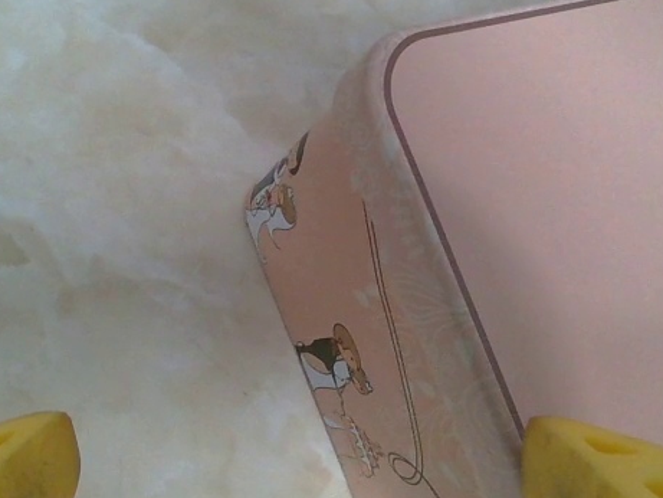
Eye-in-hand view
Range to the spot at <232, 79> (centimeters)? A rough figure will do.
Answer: 18 cm
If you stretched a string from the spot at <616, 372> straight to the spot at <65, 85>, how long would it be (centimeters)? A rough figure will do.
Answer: 16 cm
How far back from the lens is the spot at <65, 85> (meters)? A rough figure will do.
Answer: 0.16 m
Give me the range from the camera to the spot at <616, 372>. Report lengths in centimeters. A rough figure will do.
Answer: 11 cm
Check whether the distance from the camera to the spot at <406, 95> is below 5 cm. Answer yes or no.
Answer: no
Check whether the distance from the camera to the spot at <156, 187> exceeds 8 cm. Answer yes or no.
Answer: yes
